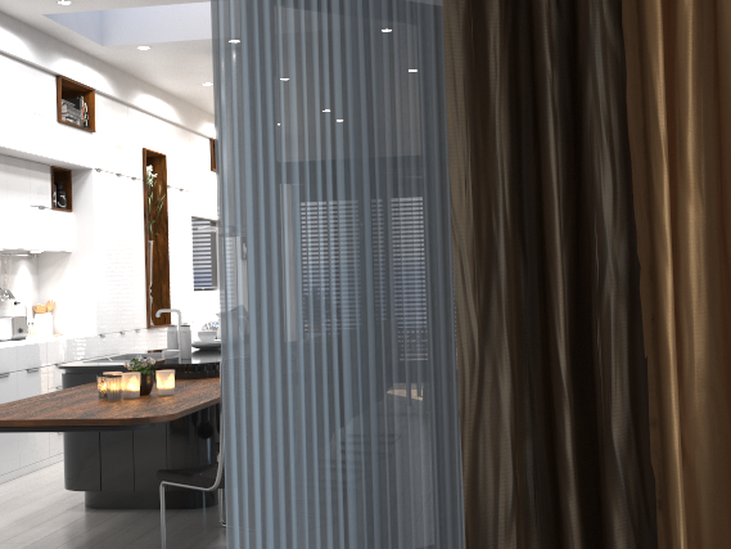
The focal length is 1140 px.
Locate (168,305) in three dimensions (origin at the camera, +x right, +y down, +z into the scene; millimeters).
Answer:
(-2008, 314, 11612)

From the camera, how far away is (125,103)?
34.8 ft

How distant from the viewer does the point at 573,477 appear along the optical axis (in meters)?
2.28

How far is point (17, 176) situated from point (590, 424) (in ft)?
24.0

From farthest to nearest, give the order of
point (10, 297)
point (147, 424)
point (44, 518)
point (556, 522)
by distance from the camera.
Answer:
point (10, 297) > point (44, 518) > point (147, 424) > point (556, 522)

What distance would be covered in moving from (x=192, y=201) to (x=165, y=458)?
6.16 metres

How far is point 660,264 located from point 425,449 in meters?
0.63

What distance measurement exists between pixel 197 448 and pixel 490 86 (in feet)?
15.7

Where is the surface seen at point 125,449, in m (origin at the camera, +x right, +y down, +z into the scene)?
(-1.43, 1.04, 6.77)

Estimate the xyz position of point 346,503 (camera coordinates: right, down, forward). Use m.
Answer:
(-0.04, 0.50, 2.50)

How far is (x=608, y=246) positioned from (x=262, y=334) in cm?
77

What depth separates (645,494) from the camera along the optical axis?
7.66 ft

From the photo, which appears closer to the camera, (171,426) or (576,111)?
(576,111)

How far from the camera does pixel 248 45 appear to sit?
254cm

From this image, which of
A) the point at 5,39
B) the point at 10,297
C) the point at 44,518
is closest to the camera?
the point at 44,518

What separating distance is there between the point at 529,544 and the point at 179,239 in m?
10.1

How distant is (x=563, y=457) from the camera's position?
2280mm

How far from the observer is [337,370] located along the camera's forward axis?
2482 mm

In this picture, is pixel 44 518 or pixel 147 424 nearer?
pixel 147 424

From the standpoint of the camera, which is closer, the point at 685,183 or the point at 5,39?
the point at 685,183

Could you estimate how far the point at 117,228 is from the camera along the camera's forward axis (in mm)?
10318

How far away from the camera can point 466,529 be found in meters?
2.26

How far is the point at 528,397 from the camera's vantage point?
2.35 meters
